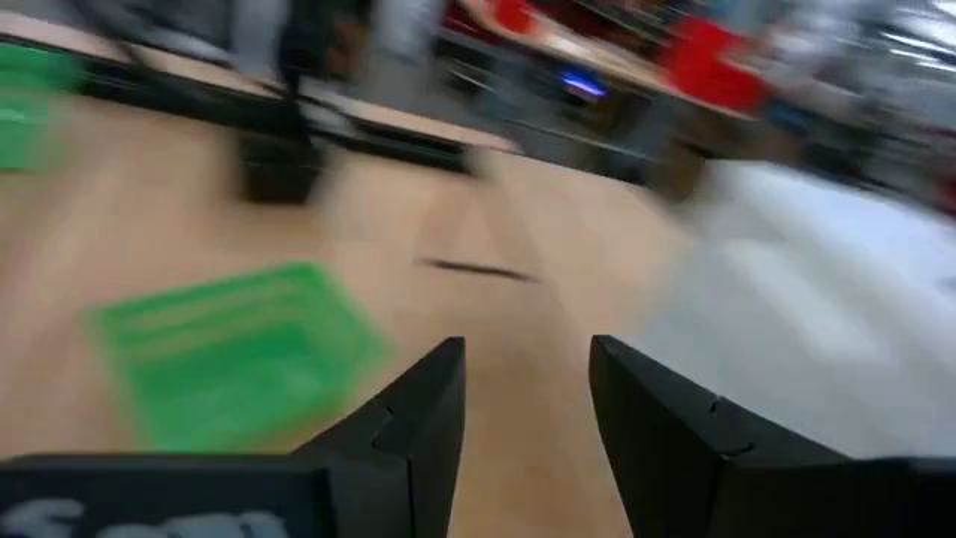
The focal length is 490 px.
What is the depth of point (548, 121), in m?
3.49
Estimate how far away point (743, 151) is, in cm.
327.9
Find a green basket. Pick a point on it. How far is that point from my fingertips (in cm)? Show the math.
Where the fingertips would meet: at (527, 353), depth ≈ 10.9 cm
Green basket: at (244, 351), depth ≈ 36.0 cm
Forward = object depth - fingertip depth = 36.0 - 10.9 = 25.1 cm
Right of the fingertips ≈ -18.8 cm
Down from the fingertips ≈ 4.2 cm
Straight-line distance = sqrt(forward^2 + right^2 + down^2) = sqrt(25.1^2 + (-18.8)^2 + 4.2^2) = 31.6 cm
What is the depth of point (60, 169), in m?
0.43
